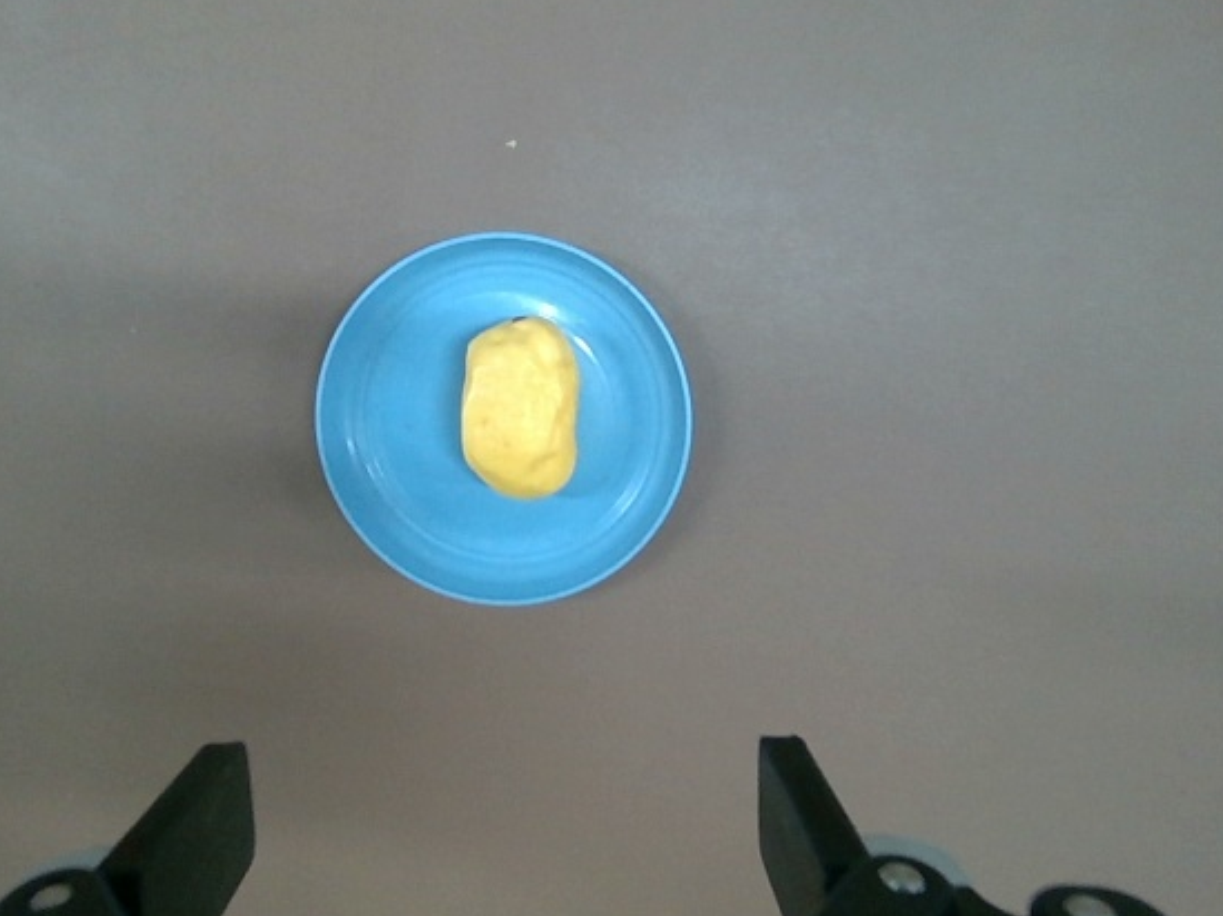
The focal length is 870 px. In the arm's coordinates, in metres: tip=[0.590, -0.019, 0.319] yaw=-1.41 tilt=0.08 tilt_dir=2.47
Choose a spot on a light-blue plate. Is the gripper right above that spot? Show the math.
Light-blue plate: at (480, 547)
Going straight down, the gripper lands at: (566, 468)
Error right in the image ≈ -0.051 m
Error up in the image ≈ -0.052 m
Image right, in the arm's axes = (cos(yaw), sin(yaw)) = (cos(-1.41), sin(-1.41)) = (0.160, -0.987)
Image up, in the arm's axes = (-sin(yaw), cos(yaw)) = (0.987, 0.160)
Move = error right × image right + error up × image up = -0.051 × (0.160, -0.987) + (-0.052) × (0.987, 0.160) = (-0.059, 0.042) m
Goal = tip + move = (0.590, -0.019) + (-0.059, 0.042) = (0.531, 0.023) m
Length of the move = √((-0.059)² + 0.042²) = 0.072 m
Lined up (within 0.02 m)? 0.072 ≥ 0.02, so no
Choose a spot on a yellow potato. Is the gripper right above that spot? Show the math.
Yellow potato: at (524, 382)
Going straight down, the gripper lands at: (566, 468)
Error right in the image ≈ -0.020 m
Error up in the image ≈ 0.044 m
Image right, in the arm's axes = (cos(yaw), sin(yaw)) = (cos(-1.41), sin(-1.41)) = (0.160, -0.987)
Image up, in the arm's axes = (-sin(yaw), cos(yaw)) = (0.987, 0.160)
Move = error right × image right + error up × image up = -0.020 × (0.160, -0.987) + 0.044 × (0.987, 0.160) = (0.040, 0.027) m
Goal = tip + move = (0.590, -0.019) + (0.040, 0.027) = (0.630, 0.008) m
Length of the move = √(0.040² + 0.027²) = 0.048 m
Lined up (within 0.02 m)? 0.048 ≥ 0.02, so no
